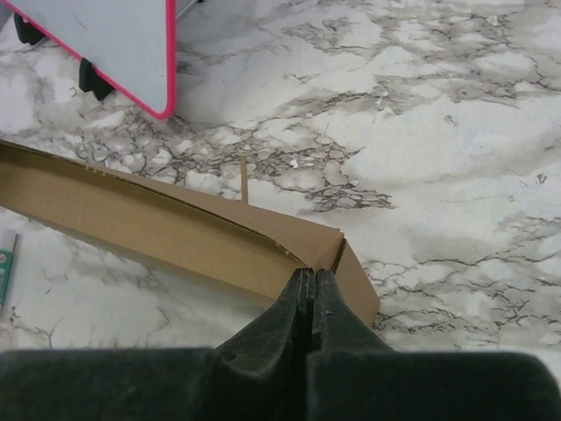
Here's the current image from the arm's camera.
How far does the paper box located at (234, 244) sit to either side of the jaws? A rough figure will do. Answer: Left 3 cm
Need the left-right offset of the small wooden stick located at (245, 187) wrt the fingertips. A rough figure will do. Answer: Left 7 cm
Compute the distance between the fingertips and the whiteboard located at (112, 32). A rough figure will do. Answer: 33 cm
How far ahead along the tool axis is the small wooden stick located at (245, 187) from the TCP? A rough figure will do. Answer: 16 cm
